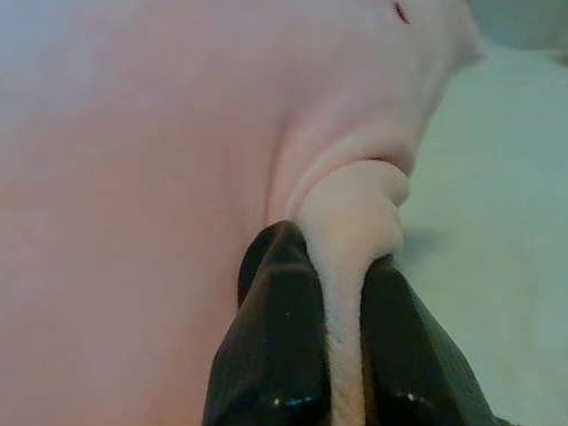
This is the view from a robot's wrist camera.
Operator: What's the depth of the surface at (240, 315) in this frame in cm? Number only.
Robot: 6.7
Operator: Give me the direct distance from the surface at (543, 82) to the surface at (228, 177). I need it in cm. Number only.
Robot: 91.8
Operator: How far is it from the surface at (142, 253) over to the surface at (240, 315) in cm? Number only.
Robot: 3.6
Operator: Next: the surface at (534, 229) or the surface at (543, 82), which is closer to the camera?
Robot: surface at (534, 229)
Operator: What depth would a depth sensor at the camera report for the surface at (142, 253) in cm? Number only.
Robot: 9.4
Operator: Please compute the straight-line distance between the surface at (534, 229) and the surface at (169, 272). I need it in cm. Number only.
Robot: 48.1
